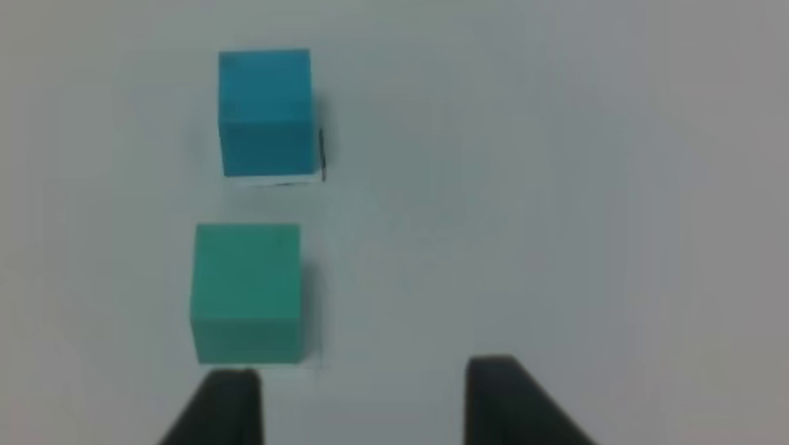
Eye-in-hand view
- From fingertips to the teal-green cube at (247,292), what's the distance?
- 0.243 meters
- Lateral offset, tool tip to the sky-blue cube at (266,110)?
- 0.017 meters to the left
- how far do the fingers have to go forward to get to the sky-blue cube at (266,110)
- 0.288 meters
